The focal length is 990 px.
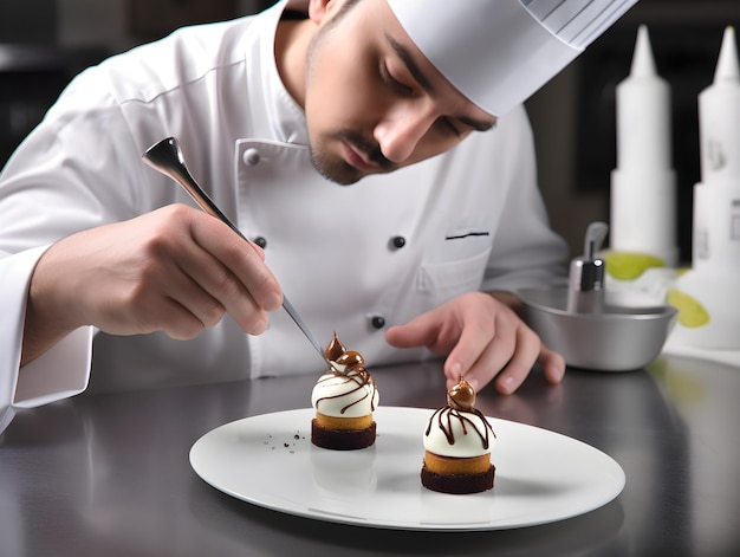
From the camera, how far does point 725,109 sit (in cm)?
184

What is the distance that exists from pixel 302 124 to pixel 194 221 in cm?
50

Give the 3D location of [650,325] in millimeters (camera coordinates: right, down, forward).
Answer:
(406, 68, 1438)

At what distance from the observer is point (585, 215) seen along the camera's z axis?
8.64 ft

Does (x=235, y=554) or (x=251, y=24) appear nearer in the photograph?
(x=235, y=554)

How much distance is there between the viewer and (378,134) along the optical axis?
49.9 inches

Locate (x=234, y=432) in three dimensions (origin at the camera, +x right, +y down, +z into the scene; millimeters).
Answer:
(-148, 168, 1085)

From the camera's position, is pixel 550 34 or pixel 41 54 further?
pixel 41 54

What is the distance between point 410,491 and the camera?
954 millimetres

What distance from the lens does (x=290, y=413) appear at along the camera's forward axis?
1.18m

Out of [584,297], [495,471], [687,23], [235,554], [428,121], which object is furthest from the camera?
[687,23]

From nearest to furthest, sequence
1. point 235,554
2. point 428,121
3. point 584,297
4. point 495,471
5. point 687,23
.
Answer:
point 235,554, point 495,471, point 428,121, point 584,297, point 687,23

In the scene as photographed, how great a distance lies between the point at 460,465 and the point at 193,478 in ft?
0.88

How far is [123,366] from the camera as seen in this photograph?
1578 mm

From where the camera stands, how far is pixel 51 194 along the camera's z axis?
1408 mm

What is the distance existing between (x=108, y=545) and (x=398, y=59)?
2.30 feet

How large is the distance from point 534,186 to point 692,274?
0.34m

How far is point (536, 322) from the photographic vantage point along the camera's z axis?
1.53 metres

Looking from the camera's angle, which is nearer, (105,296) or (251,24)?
(105,296)

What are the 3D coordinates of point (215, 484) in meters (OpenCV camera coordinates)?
(-0.14, 0.19, 0.91)

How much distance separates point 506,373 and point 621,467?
358mm

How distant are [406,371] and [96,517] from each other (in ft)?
2.20

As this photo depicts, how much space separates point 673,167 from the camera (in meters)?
2.52
